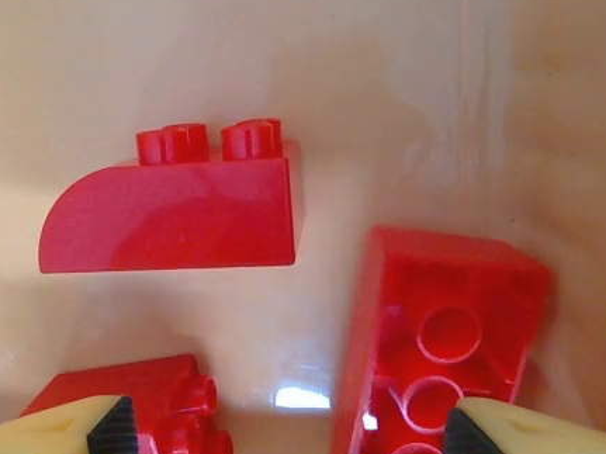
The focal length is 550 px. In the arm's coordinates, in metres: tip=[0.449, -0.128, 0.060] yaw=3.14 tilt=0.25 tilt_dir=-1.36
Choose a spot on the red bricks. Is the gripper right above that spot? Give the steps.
Red bricks: pixel (177, 217)
Spot straight below the gripper: (300, 327)
Error right in the picture ~ -0.020 m
Error up in the picture ~ 0.034 m
Picture right, in the arm's axes = (cos(yaw), sin(yaw)) = (cos(3.14), sin(3.14)) = (-1.000, 0.002)
Picture up, in the arm's axes = (-sin(yaw), cos(yaw)) = (-0.002, -1.000)
Move = error right * picture right + error up * picture up = -0.020 * (-1.000, 0.002) + 0.034 * (-0.002, -1.000) = (0.020, -0.034) m
Target = tip + move = (0.449, -0.128) + (0.020, -0.034) = (0.469, -0.162) m
Distance to move = sqrt(0.020**2 + (-0.034)**2) = 0.039 m
Lined up (within 0.02 m)? 0.039 >= 0.02, so no
